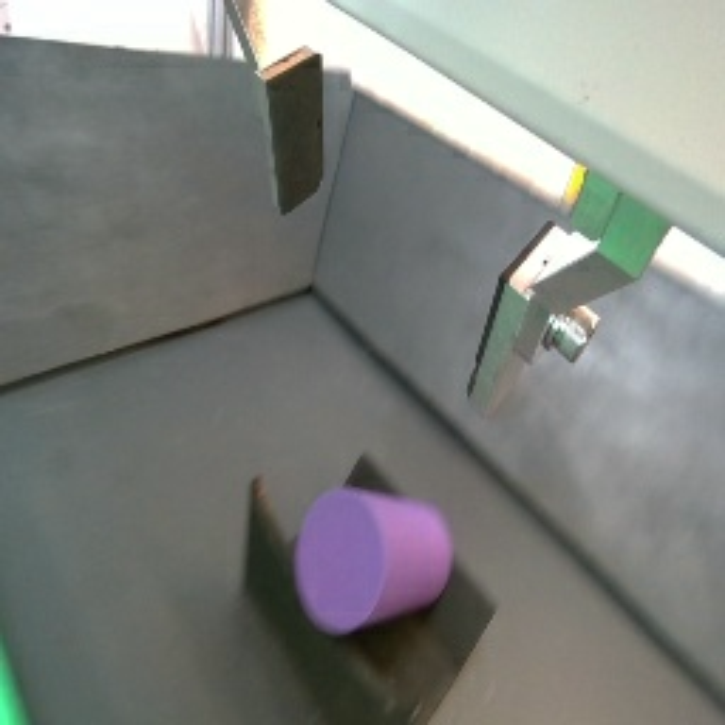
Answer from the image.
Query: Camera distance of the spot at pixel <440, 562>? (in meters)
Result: 0.269
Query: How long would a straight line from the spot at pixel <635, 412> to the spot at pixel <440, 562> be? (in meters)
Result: 0.220
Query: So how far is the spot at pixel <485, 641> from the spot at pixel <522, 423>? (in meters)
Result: 0.156
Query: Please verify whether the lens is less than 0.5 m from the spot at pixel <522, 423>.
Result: yes
